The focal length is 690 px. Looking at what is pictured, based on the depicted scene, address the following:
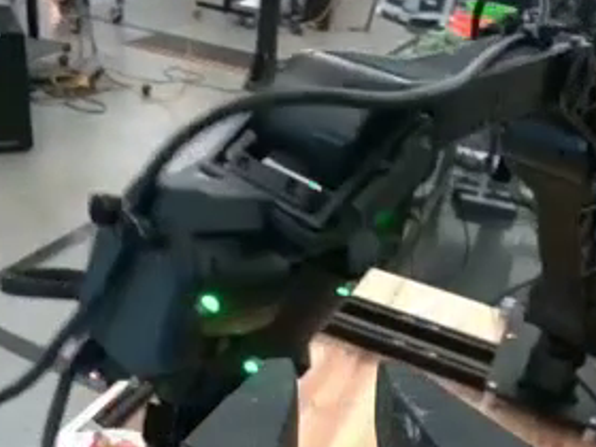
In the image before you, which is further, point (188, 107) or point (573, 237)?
point (188, 107)

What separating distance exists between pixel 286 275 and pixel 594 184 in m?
0.30

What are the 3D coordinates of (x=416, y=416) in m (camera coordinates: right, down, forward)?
(0.014, 0.023, 0.082)

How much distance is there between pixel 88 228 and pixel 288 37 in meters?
3.55

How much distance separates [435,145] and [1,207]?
2.91 metres

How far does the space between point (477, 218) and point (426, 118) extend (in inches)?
105.13

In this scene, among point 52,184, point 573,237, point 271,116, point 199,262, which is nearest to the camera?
point 199,262

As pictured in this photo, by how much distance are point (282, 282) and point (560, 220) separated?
347 millimetres

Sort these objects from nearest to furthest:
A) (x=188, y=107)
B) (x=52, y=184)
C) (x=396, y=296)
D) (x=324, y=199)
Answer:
(x=324, y=199), (x=396, y=296), (x=52, y=184), (x=188, y=107)

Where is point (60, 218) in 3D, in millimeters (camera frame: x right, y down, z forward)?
(-1002, -21, 2887)

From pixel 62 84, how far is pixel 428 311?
390.0 centimetres

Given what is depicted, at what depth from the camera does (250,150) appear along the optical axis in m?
0.32

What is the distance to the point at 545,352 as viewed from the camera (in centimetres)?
73.6

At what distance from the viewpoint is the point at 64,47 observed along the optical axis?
4.50 m

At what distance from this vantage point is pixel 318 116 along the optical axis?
0.30 m

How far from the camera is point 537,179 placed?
53.0 centimetres

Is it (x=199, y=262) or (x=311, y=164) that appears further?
(x=311, y=164)

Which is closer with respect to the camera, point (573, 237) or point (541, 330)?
point (573, 237)

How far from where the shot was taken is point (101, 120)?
12.910ft

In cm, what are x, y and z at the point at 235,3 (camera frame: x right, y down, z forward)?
(-55.2, -190.4, 612.6)

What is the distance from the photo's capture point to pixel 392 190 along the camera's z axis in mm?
293

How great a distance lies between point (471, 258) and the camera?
2.72 meters

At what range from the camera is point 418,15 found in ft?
16.13
